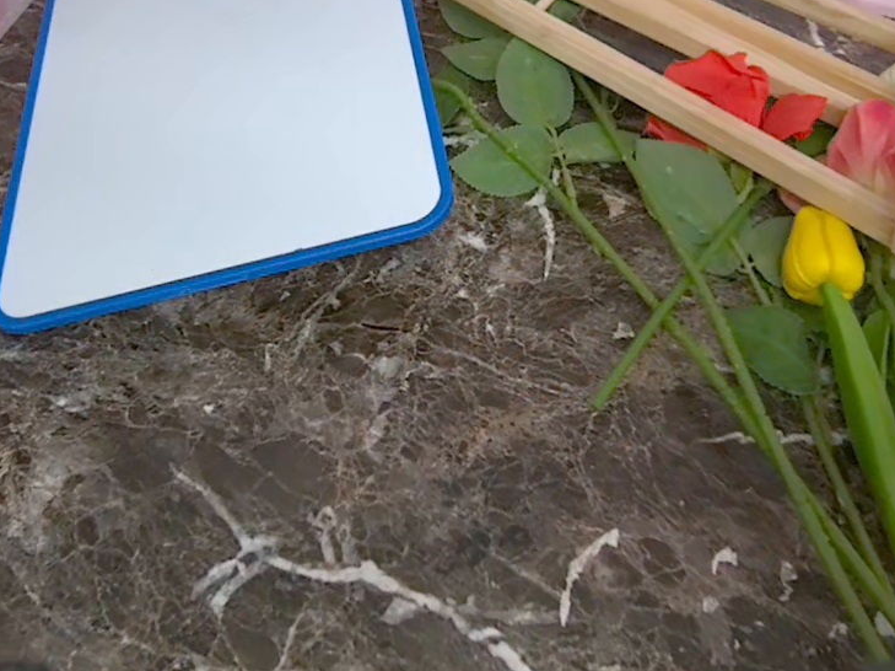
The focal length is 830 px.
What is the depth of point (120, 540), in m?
0.310
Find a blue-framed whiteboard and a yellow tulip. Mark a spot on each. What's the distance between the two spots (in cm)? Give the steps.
Blue-framed whiteboard: pixel (227, 134), depth ≈ 40.1 cm
Yellow tulip: pixel (825, 257), depth ≈ 37.9 cm
Offset in the image plane ≈ 28.6 cm
Depth offset = 40.1 - 37.9 = 2.2 cm
Total distance = sqrt(offset in the image plane^2 + depth offset^2) = sqrt(28.6^2 + 2.2^2) = 28.7 cm
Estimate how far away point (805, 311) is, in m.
0.393
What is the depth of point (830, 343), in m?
0.359
